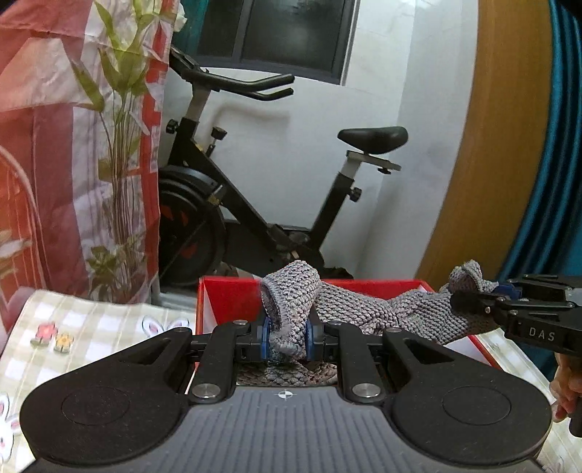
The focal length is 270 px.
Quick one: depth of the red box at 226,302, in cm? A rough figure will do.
I'd say 30 cm.

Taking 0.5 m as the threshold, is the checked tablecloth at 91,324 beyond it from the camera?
No

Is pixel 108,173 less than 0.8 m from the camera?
Yes

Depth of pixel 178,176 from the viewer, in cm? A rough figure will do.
It's roughly 90 cm from the lens.

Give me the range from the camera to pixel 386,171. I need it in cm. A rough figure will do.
Looks like 91 cm.

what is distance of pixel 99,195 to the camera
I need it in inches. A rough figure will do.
Looks like 21 in.

